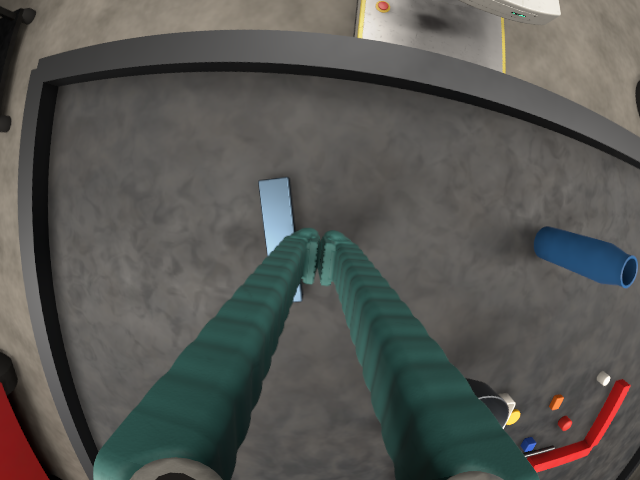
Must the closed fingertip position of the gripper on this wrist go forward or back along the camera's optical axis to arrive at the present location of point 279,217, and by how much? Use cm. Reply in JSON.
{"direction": "forward", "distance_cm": 3.2}

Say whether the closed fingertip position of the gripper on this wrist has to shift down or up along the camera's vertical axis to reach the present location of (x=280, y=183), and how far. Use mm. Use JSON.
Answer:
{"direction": "up", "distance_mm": 74}

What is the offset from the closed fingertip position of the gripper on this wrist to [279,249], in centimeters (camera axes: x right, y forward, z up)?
(-3.0, -6.6, 0.7)

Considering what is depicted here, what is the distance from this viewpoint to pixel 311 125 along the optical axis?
0.34 metres

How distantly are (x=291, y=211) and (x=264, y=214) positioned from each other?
29mm

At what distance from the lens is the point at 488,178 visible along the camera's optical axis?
34.7cm

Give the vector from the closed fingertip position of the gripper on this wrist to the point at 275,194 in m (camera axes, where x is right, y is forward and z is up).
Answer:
(-0.046, 0.028, 0.063)

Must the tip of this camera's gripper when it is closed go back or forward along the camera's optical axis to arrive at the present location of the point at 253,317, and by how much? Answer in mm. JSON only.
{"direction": "back", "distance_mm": 184}

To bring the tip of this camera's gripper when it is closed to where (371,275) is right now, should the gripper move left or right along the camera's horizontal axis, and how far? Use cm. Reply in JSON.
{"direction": "right", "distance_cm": 3.3}

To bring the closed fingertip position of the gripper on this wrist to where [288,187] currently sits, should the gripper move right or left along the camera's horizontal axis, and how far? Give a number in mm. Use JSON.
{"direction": "left", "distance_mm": 32}

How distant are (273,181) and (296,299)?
0.13 m

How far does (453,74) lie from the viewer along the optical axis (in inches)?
11.49

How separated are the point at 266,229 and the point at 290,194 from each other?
4.6 cm

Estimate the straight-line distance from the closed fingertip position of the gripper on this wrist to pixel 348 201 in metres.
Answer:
0.08

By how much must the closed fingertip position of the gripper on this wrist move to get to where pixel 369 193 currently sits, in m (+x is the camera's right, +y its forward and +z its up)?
(0.057, 0.049, 0.067)

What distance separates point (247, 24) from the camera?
1.06 metres

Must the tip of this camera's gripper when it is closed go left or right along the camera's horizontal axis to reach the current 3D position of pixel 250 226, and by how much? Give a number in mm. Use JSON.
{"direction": "left", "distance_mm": 79}

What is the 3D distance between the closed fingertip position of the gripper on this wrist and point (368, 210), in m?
0.09

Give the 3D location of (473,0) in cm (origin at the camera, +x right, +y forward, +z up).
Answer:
(36.1, 53.3, 56.3)

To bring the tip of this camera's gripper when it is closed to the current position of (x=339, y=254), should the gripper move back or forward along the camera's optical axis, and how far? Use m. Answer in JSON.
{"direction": "back", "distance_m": 0.046}
